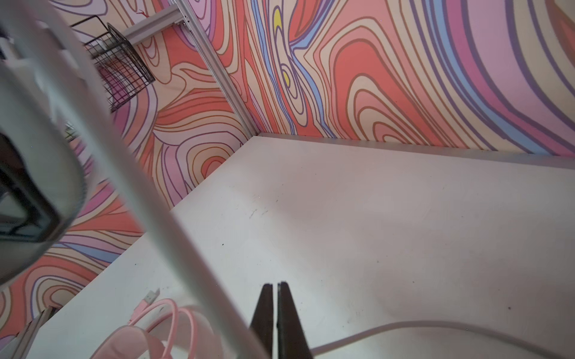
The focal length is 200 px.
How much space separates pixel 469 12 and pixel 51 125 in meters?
0.356

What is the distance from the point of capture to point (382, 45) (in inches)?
11.14

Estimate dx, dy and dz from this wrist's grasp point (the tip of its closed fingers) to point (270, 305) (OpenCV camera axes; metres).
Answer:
(-0.001, -0.004, -0.016)

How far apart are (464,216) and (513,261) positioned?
0.049 meters

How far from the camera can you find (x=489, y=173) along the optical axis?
0.222m

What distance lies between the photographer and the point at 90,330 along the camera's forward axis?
369 mm

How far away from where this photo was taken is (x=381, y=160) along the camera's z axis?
317 millimetres

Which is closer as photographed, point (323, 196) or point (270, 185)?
point (323, 196)

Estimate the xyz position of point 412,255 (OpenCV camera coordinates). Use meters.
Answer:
(0.137, 0.072, 0.202)

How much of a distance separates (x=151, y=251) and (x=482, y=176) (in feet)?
1.956

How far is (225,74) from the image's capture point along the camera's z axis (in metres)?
0.638

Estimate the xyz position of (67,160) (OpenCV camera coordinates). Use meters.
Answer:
(-0.117, -0.010, 0.113)

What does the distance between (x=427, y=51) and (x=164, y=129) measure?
2.041ft

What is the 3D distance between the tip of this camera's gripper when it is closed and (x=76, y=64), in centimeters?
14.3

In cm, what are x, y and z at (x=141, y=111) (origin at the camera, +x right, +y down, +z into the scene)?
(-37.2, -17.5, 55.7)

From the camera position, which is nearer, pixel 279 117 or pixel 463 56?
pixel 463 56

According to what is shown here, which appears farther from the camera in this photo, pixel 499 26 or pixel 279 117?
pixel 279 117

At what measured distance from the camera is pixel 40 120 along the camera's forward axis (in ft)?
0.318

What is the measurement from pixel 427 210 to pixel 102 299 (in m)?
0.607

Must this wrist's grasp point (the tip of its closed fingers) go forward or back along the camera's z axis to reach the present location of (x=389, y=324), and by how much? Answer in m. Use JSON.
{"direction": "forward", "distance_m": 0.079}

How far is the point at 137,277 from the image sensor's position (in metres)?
0.416

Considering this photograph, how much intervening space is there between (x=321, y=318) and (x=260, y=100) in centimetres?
54.3

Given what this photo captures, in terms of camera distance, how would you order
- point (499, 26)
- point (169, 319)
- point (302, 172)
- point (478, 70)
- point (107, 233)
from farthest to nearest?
point (107, 233), point (302, 172), point (169, 319), point (478, 70), point (499, 26)

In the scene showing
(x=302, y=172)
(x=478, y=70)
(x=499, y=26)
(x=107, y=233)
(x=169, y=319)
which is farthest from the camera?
(x=107, y=233)

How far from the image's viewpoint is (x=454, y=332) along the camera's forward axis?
0.152m

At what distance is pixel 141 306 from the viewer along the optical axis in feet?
1.090

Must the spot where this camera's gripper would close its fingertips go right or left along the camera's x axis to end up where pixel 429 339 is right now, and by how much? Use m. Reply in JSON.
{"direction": "right", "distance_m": 0.120}
